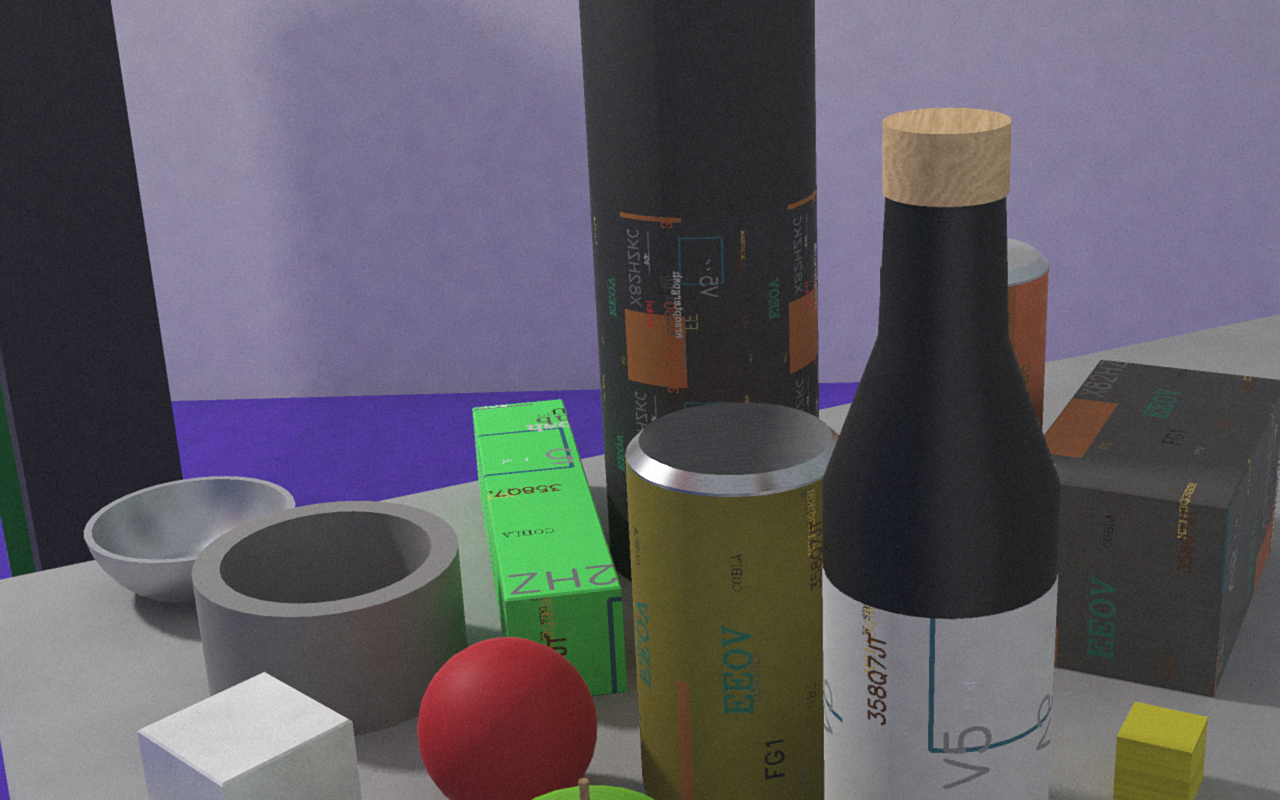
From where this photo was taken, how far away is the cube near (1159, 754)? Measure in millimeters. 533 mm
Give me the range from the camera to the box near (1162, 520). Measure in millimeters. 586 mm
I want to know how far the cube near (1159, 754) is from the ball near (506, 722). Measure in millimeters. 200 mm
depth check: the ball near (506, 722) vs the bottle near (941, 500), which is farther the ball
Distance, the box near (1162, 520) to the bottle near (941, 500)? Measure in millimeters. 202 mm
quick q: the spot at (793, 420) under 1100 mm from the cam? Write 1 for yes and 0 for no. 1
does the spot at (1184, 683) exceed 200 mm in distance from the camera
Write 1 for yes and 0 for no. 1
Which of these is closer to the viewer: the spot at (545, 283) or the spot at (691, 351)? the spot at (691, 351)
